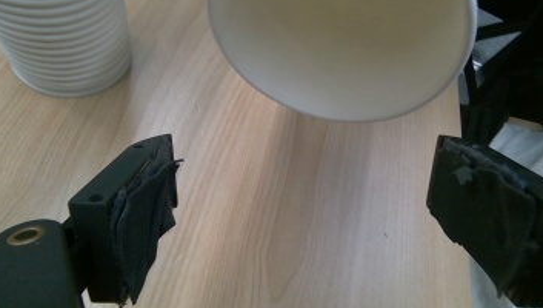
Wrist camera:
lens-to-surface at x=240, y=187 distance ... 0.209 m
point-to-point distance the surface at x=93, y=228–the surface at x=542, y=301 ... 0.089 m
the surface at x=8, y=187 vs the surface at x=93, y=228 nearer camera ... the surface at x=93, y=228
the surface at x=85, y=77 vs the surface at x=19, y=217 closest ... the surface at x=19, y=217
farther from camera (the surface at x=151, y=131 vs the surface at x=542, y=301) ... the surface at x=151, y=131
